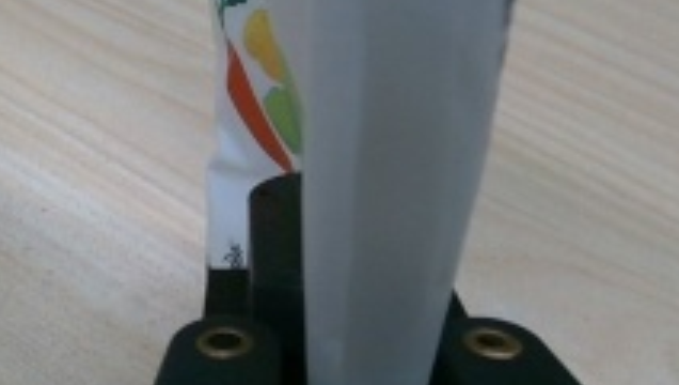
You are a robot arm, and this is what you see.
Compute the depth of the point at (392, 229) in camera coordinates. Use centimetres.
about 5.6 centimeters
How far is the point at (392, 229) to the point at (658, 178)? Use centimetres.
about 17.9 centimeters
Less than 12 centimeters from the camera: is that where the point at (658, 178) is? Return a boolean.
false
